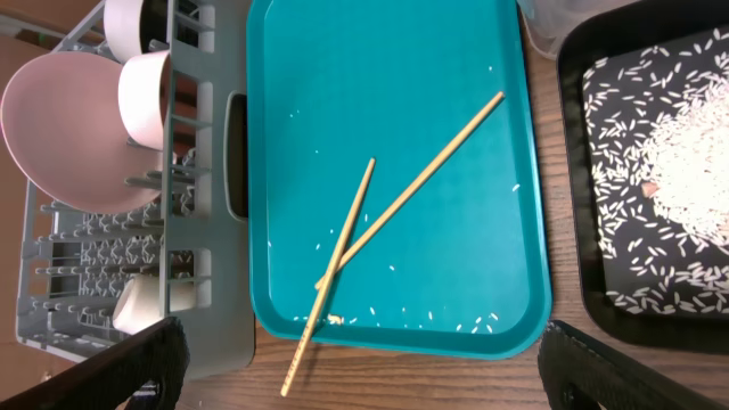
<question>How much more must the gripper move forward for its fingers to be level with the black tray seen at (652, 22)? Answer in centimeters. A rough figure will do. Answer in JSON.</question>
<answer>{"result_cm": 17}</answer>
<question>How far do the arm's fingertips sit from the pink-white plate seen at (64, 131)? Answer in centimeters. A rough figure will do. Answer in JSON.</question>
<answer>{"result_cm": 44}</answer>
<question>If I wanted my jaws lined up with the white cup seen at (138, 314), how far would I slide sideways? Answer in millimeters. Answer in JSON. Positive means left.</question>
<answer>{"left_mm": 221}</answer>
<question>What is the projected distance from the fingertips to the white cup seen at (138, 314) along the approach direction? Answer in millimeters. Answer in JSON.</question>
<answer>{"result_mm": 210}</answer>
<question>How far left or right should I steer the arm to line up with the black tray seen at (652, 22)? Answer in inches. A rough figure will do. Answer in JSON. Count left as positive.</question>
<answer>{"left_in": -7}</answer>
